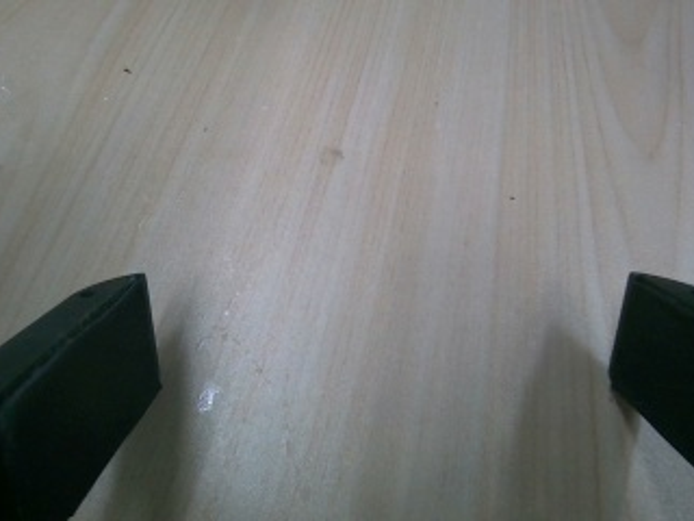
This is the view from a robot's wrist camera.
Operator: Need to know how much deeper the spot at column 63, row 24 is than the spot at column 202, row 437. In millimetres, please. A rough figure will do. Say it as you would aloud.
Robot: fifty-one millimetres
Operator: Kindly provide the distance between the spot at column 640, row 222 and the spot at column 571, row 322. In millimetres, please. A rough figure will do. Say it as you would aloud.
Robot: thirty-four millimetres
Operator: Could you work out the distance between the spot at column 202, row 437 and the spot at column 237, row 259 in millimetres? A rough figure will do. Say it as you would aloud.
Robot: thirty-nine millimetres
